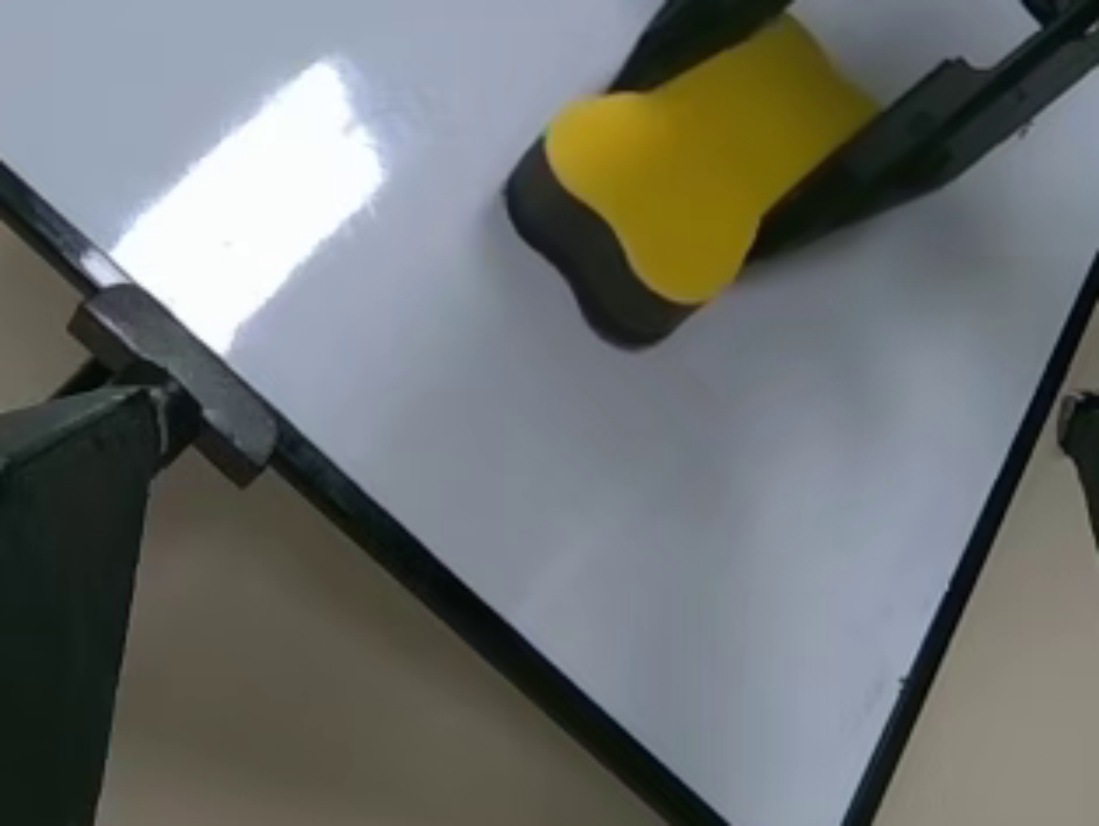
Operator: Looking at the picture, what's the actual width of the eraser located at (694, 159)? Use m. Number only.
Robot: 0.031
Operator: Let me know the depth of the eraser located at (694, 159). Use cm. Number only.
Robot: 22.6
